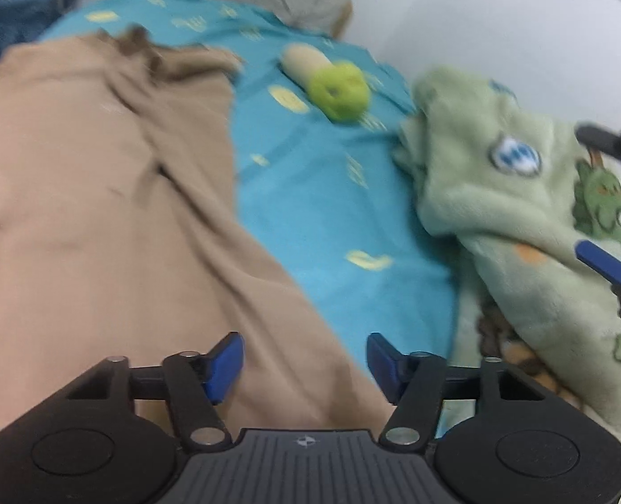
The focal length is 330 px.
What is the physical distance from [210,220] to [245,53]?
1.597 ft

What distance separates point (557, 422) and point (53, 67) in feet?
1.653

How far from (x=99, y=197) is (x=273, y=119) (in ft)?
0.902

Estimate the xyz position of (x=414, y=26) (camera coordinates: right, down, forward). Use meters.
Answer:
(0.426, -0.914, 1.072)

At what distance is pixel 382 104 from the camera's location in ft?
2.325

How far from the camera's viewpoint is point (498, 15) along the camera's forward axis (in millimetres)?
733

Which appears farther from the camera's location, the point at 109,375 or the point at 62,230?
the point at 62,230

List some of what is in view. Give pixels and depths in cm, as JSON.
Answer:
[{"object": "tan shirt", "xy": [80, 199], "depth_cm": 20.7}, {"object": "teal bedsheet", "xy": [321, 199], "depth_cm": 36.6}]

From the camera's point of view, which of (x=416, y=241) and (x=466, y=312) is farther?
(x=416, y=241)

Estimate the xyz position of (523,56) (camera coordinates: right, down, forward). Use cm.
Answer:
(61.9, -57.2, 69.0)

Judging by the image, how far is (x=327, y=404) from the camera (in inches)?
6.94

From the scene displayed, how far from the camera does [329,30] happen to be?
3.187 feet

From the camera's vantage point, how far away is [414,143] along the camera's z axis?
1.519 feet

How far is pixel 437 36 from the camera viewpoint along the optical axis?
0.978 meters

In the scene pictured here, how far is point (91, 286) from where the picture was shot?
177 mm

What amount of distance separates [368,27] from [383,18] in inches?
3.24

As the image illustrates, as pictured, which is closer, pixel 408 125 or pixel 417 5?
pixel 408 125

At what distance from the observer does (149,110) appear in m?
0.289
